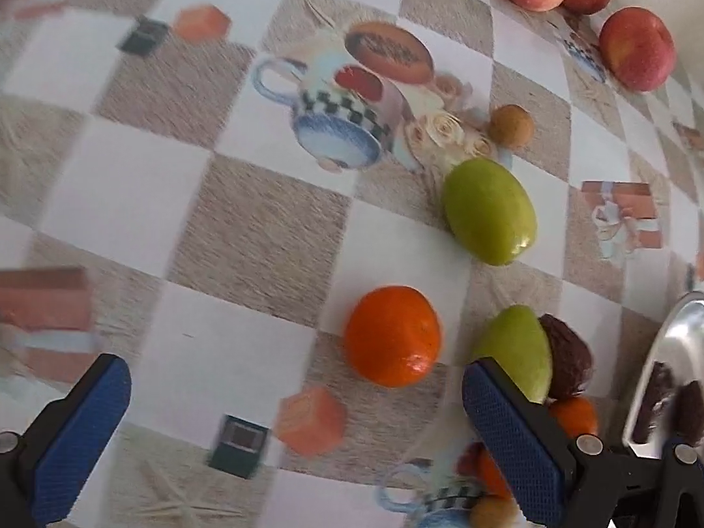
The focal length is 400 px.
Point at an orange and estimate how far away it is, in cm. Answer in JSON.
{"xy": [392, 336], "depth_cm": 13.3}
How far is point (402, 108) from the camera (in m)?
0.19
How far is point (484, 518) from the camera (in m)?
0.14
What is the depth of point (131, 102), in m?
0.17
